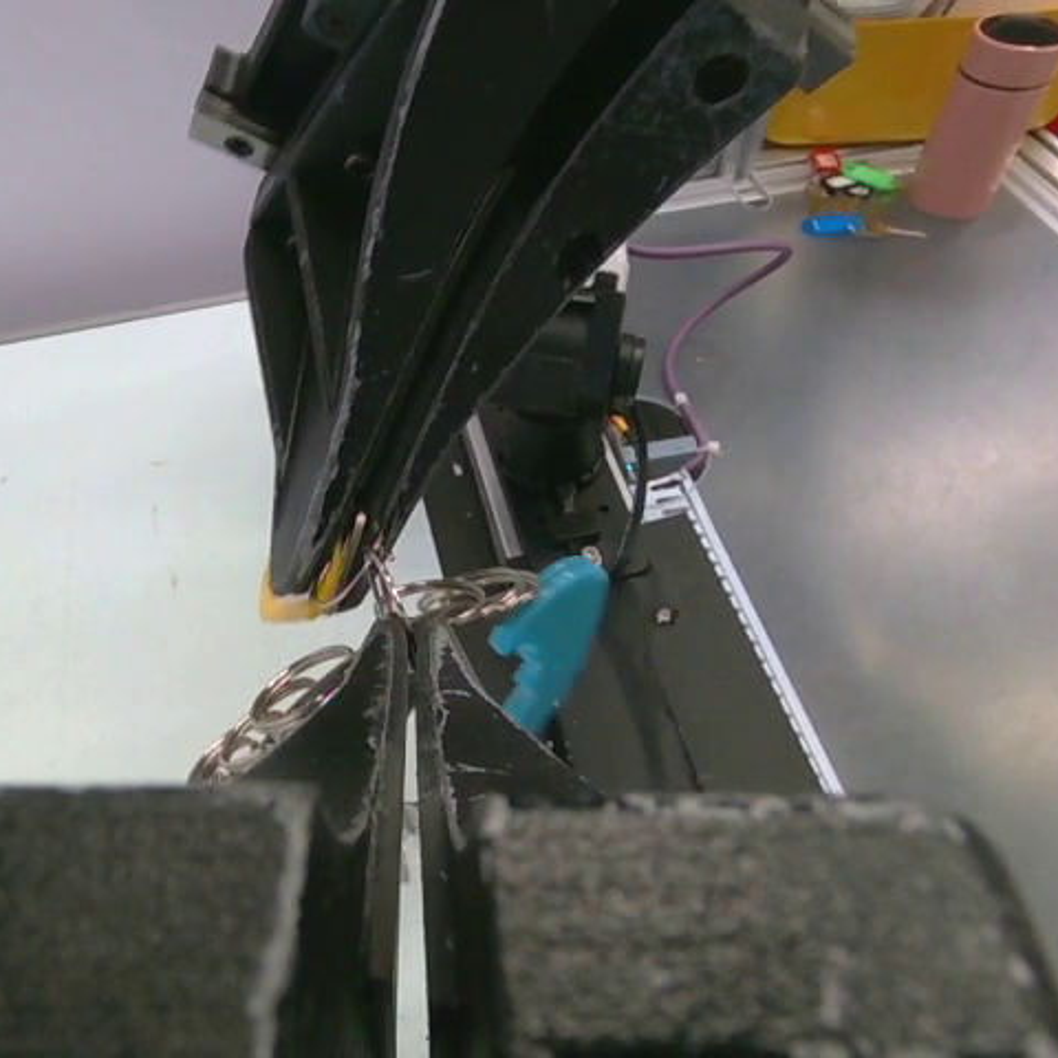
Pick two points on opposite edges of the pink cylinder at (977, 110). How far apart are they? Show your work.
Physical size: about 6.3 cm
Edges: (950, 97), (1025, 133)
Size in pixels = sqrt((1025 - 950)^2 + (133 - 97)^2) = 83 px
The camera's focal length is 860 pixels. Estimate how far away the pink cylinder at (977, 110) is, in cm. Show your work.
Distance from the camera = focal length * physical size / size in pixels = 860 * 6.3 / 83 = 65.3 cm
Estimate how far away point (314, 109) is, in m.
0.15
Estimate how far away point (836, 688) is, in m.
0.46
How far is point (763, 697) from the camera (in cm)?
46.0
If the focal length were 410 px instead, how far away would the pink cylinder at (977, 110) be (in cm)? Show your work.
Distance from the camera = focal length * physical size / size in pixels = 410 * 6.3 / 83 = 31.1 cm
